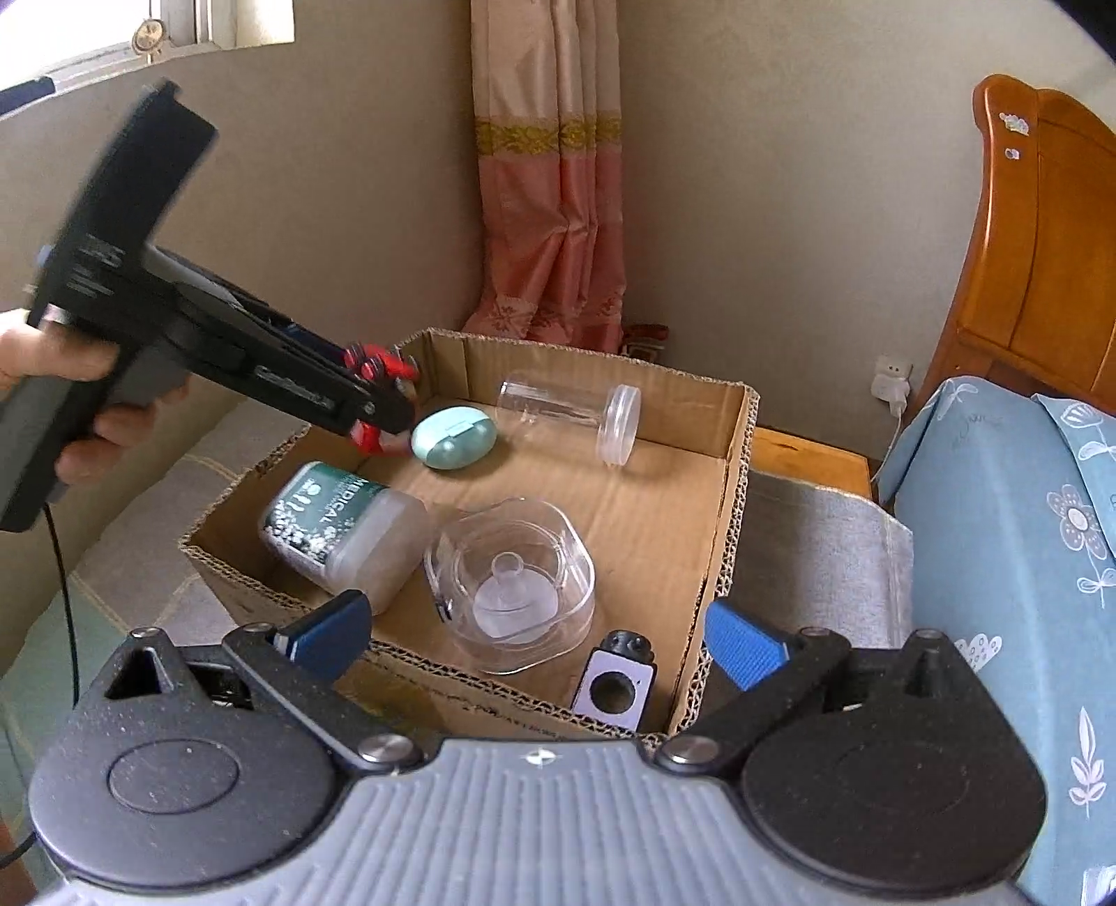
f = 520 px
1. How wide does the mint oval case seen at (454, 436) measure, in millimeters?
I'd say 59 millimeters.
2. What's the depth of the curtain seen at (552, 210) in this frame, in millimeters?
Close to 750 millimeters.
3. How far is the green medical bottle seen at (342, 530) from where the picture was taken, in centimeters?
Depth: 25.0 centimeters.
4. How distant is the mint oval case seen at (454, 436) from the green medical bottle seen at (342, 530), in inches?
Just about 4.4 inches.
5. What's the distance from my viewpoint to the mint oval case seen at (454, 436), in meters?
Approximately 0.337 meters.
